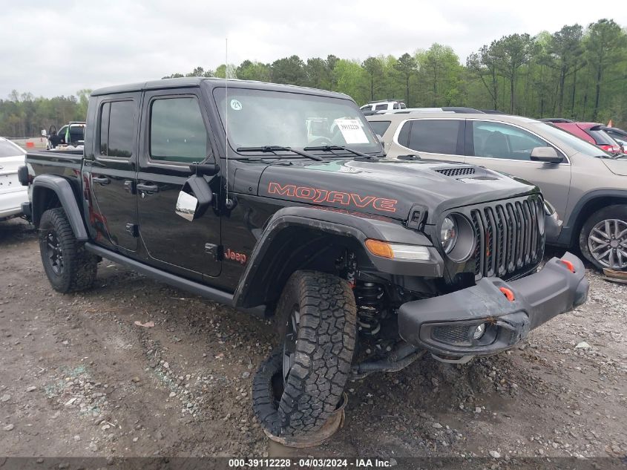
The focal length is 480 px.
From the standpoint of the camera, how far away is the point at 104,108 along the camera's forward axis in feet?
14.0

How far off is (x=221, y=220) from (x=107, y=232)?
1.69 m

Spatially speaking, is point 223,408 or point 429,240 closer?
point 429,240

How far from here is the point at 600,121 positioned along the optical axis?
140 feet

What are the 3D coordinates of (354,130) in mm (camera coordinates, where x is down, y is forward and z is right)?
(-849, 3918, 331)

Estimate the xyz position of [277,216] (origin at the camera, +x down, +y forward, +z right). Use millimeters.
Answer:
(-99, 2574, -190)

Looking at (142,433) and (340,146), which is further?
(340,146)

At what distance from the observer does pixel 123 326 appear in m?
4.20

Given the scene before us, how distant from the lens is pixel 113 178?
13.3 ft

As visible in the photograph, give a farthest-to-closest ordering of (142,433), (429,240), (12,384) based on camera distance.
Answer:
(12,384) > (142,433) > (429,240)

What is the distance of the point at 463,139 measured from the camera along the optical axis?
6340mm

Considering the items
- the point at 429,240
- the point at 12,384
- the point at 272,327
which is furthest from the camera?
the point at 272,327

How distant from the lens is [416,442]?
266 centimetres

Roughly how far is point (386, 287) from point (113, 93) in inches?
118

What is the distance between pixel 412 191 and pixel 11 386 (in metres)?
2.94

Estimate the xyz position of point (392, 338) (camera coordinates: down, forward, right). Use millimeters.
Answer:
(606, 2814, 463)

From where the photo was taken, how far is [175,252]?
3.57m

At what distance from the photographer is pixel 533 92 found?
48.2m

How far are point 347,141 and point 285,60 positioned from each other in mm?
6946

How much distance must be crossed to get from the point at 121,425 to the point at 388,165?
2250 millimetres

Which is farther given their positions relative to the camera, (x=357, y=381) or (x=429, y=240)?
(x=357, y=381)

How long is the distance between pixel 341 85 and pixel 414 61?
25.5ft

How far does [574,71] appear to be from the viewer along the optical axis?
4359 cm
